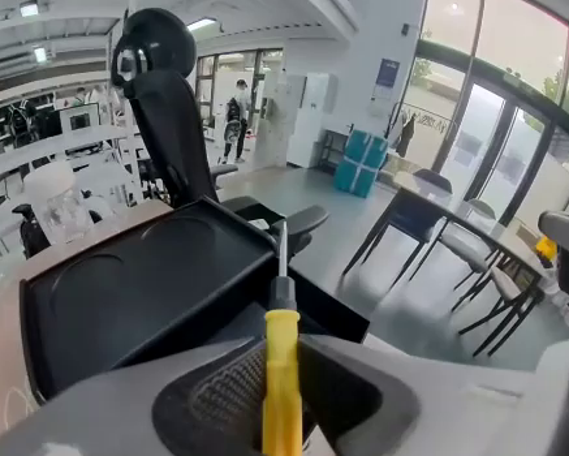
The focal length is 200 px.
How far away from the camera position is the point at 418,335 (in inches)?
43.69

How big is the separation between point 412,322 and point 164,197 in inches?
106.87

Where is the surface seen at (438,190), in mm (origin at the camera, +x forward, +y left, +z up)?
(1240, -1137, 289)

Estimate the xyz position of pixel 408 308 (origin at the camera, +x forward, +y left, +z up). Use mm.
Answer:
(1302, -962, -608)

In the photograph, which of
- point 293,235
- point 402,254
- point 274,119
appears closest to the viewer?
point 293,235

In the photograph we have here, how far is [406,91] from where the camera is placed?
9.144 ft

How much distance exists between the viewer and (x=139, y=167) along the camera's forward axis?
180.1cm

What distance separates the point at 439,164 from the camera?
2.981 m

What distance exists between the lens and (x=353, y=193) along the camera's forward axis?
2.957m

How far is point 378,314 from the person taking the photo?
48.31 inches

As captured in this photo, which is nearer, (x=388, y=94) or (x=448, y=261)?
(x=448, y=261)

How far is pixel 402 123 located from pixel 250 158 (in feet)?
9.809

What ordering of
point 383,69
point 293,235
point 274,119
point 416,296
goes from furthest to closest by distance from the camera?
1. point 274,119
2. point 383,69
3. point 416,296
4. point 293,235

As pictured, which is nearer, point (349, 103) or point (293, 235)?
point (293, 235)

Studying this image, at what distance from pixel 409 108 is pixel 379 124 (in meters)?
0.620

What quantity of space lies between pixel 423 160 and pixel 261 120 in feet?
10.823

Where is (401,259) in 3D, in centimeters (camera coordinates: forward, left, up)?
(179.5, -118.4, -31.0)

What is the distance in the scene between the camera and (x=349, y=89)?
10.226ft

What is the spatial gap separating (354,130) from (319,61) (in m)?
1.965

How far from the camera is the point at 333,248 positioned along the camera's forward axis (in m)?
1.765

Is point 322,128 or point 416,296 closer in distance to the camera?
point 416,296

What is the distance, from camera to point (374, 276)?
153.8cm

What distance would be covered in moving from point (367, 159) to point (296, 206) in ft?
4.401
